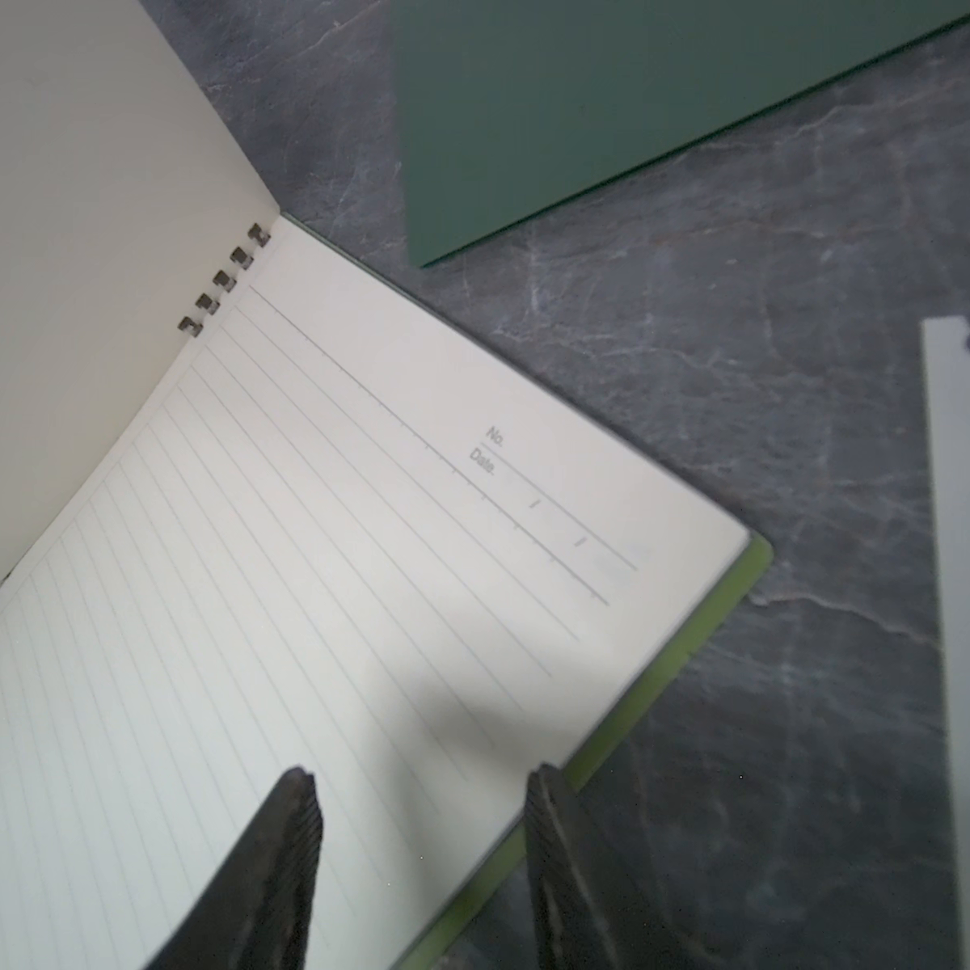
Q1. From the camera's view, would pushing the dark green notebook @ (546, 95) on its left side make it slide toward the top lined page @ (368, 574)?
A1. No

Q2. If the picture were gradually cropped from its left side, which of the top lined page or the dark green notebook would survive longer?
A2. The dark green notebook

